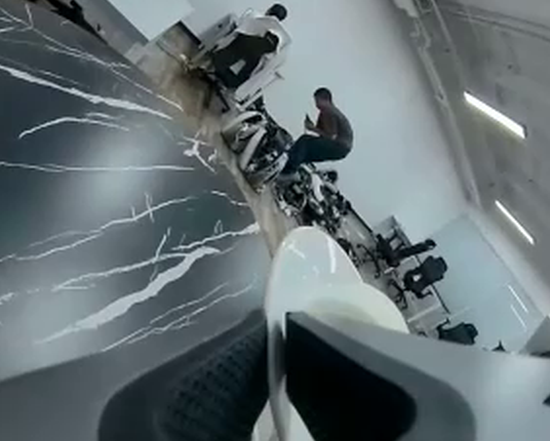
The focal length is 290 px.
please estimate depth for point x=486, y=4
Report lengths in metres.

2.57 metres or so.

So how far away from us is point x=521, y=30 in this picture, in metres?

It's about 2.31 metres away.

Of point x=221, y=287 and point x=131, y=338, which has the smaller depth?

Pretty sure it's point x=131, y=338.

In three-dimensional space, how far apart are point x=521, y=30 and point x=221, y=287, in metres?

I get 4.07 metres.

What's the distance from my viewpoint to point x=474, y=118, in metres?

Somewhere near 4.71 metres.

Where along the depth axis is point x=236, y=43, counting from the camera, in metres?

Close to 2.50 metres.

depth of point x=125, y=82
Report lengths in metres.

0.52 metres.

